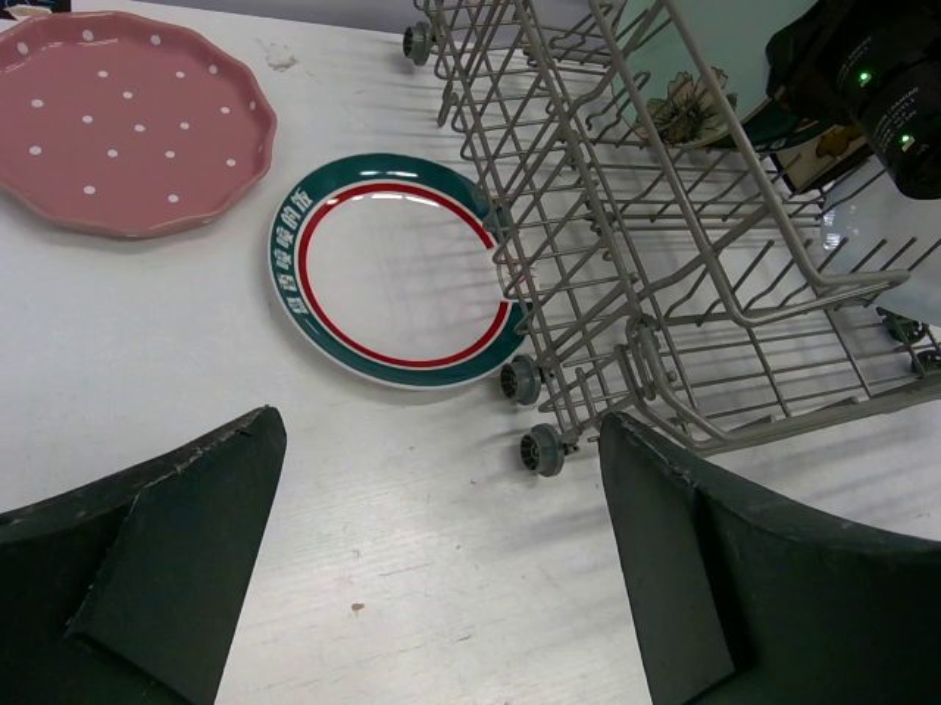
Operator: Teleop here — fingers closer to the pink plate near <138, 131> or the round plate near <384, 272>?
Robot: The round plate
